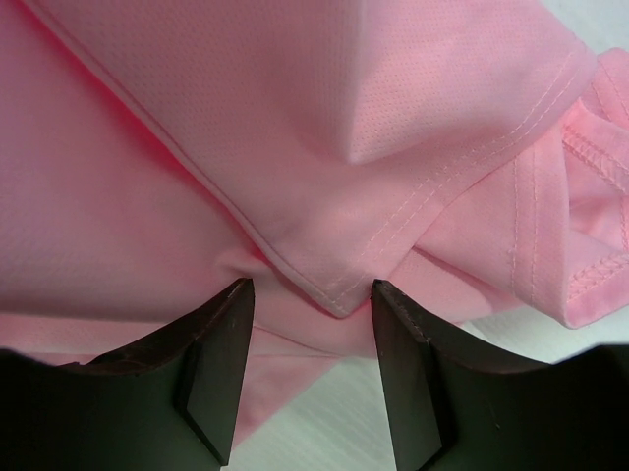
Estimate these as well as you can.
Question: Estimate the straight-line distance from the gripper tips to the pink cloth near column 337, row 93.
(a) 15 mm
(b) 33 mm
(c) 156 mm
(d) 72 mm
Answer: (d)

